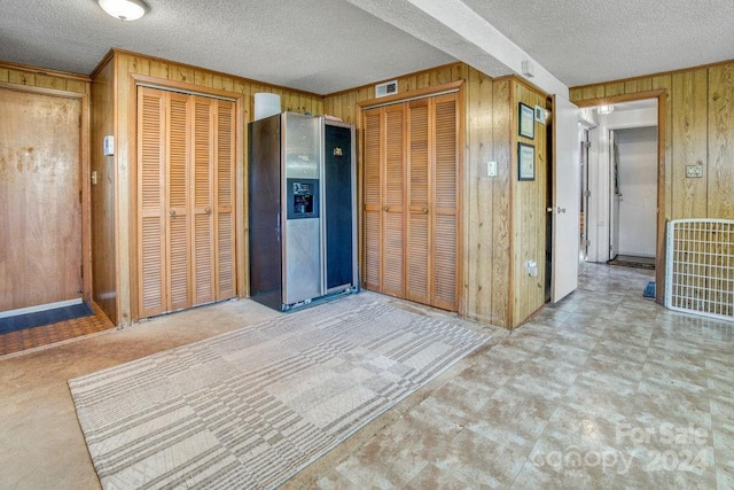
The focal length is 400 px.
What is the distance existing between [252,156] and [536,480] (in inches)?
143

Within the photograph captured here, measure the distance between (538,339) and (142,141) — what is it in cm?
369

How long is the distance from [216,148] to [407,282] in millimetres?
2364

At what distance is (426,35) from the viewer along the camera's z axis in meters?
2.29

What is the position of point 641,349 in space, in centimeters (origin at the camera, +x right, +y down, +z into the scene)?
(201, 76, 289)

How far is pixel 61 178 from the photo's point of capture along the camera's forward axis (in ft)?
13.0

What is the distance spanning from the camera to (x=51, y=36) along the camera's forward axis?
2.89 metres

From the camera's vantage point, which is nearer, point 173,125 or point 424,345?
point 424,345

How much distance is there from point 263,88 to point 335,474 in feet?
12.5

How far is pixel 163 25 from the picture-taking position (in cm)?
276

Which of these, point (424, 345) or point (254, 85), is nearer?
point (424, 345)

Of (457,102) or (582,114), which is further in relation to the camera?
(582,114)

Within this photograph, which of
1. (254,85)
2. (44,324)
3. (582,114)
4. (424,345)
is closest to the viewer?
(424,345)

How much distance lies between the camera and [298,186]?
3828 millimetres

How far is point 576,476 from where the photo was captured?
5.26 ft

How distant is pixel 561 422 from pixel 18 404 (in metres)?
2.90

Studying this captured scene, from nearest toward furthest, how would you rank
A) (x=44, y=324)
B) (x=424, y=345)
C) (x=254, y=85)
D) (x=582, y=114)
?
(x=424, y=345), (x=44, y=324), (x=254, y=85), (x=582, y=114)

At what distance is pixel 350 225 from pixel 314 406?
2.49 metres

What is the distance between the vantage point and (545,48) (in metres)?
3.05

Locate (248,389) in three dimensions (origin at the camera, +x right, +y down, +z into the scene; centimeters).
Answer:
(-70, 86, 234)

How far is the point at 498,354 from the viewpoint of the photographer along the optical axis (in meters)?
2.83

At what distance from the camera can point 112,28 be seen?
9.14 feet

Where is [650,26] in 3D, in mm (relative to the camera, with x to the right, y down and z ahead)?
(1905, -1462, 2652)
